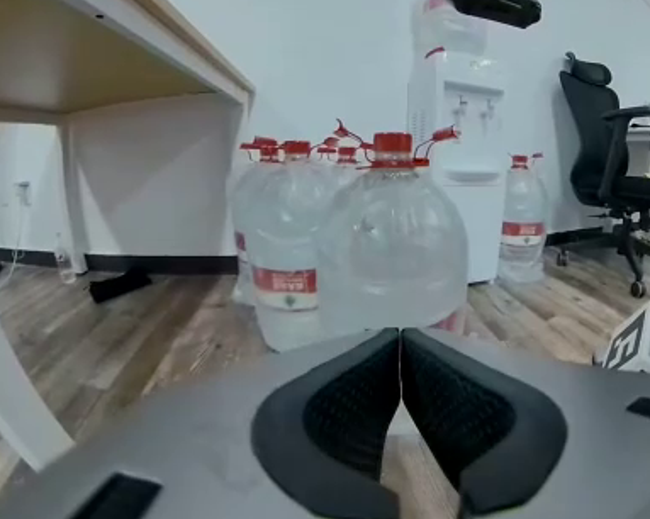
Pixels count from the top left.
<question>What's the depth of pixel column 438, row 148 in this frame? Give it in mm.</question>
<answer>689</answer>
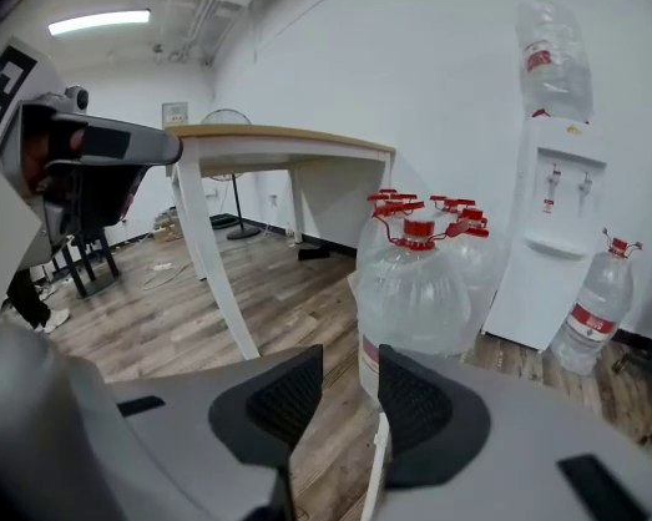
<question>What's the depth of pixel column 211, row 101 in this frame? Give it in mm.</question>
<answer>2441</answer>
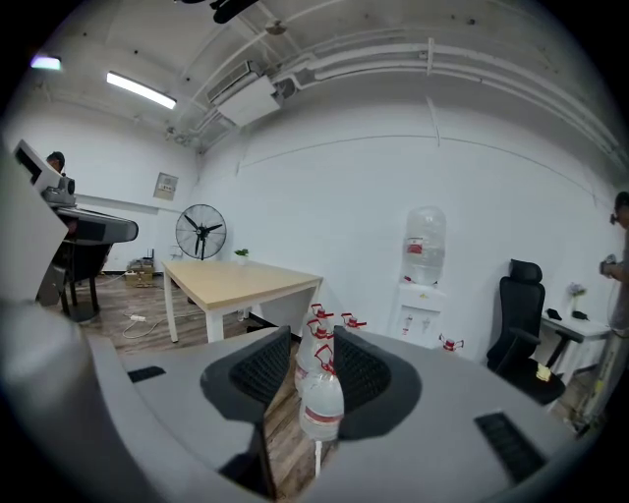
<question>What's the depth of pixel column 338, row 244 in this frame? Give it in mm.</question>
<answer>1245</answer>
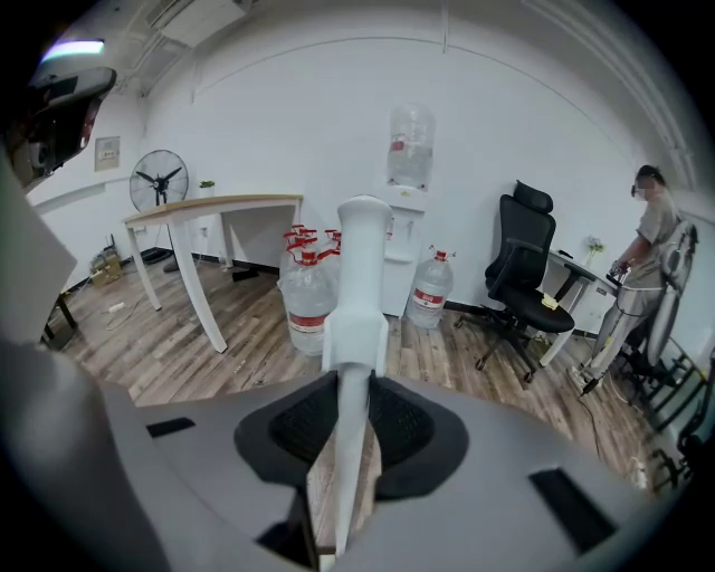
<question>What's the depth of pixel column 503, row 242 in this frame? Give it in mm.</question>
<answer>874</answer>
